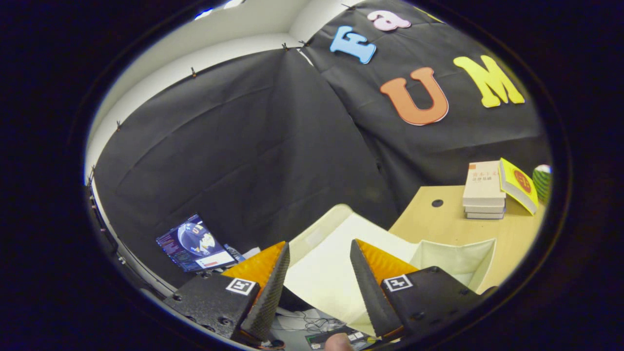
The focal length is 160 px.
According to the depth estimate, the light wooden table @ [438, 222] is 18.6 inches from the camera.
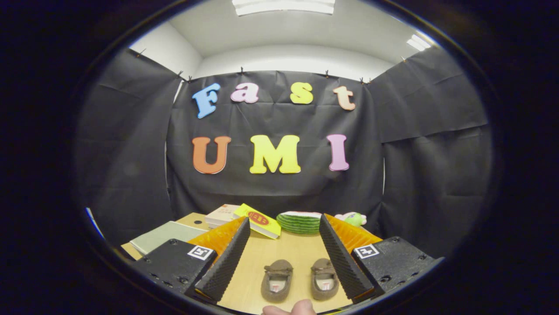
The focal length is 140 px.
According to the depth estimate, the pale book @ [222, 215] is 25.8 inches from the camera.
